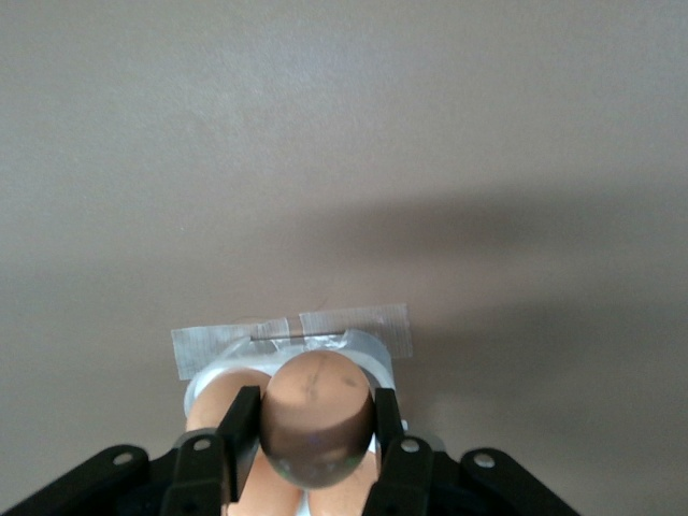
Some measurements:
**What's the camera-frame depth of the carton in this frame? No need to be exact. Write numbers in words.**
Two hundred five millimetres

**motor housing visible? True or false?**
False

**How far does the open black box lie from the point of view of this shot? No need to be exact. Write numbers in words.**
Not in view

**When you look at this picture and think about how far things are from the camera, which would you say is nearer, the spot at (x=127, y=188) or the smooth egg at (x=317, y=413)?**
The smooth egg at (x=317, y=413)

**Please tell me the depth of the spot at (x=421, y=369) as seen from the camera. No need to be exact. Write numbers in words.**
Two hundred twenty-two millimetres

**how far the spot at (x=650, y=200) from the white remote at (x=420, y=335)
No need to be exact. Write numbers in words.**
No white remote in this image

